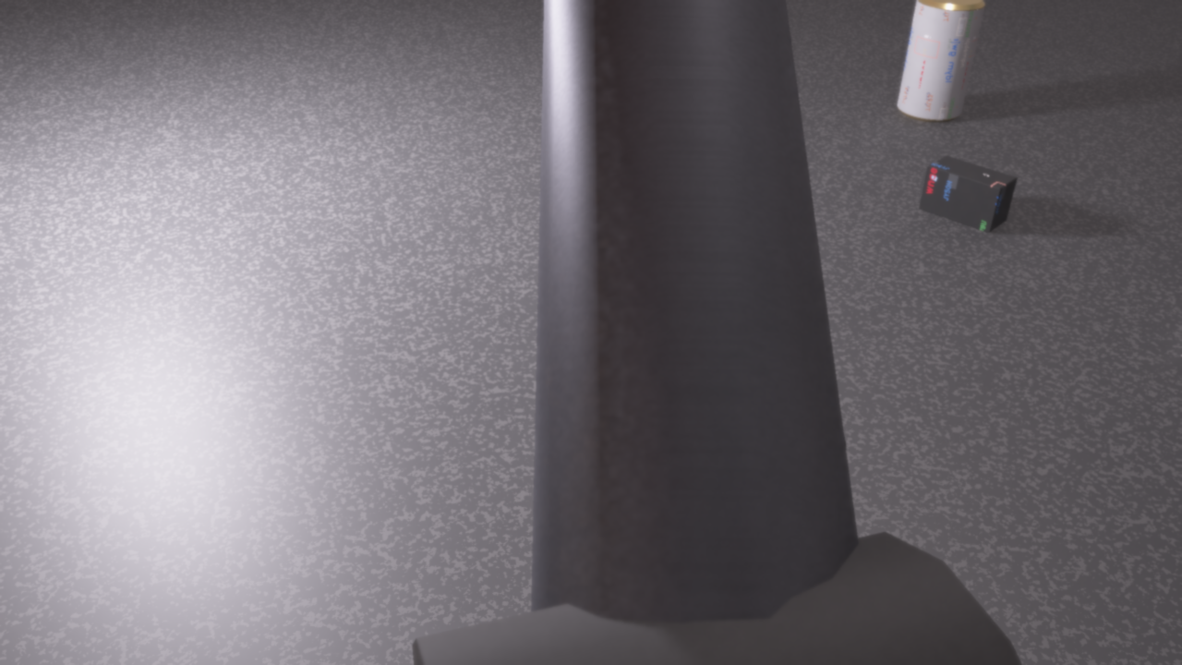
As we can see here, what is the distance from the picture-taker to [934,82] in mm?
1054

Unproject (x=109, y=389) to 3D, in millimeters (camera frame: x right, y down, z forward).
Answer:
(-309, 36, 659)

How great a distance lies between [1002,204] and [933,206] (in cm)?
5.7

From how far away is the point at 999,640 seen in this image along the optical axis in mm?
146

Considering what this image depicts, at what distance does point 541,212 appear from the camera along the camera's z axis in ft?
0.70

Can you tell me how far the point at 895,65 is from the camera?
1.24 meters

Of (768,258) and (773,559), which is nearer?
(773,559)

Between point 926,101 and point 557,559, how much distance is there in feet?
3.30

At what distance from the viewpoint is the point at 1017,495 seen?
23.12 inches

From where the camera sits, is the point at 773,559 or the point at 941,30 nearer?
the point at 773,559

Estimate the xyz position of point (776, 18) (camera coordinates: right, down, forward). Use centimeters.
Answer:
(4.0, -6.8, 22.1)

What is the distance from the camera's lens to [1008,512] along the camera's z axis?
1.888 ft

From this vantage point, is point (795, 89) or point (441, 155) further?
point (441, 155)

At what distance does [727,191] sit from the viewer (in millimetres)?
186

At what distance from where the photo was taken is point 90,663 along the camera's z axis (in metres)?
0.48

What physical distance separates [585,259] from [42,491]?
1.661 feet
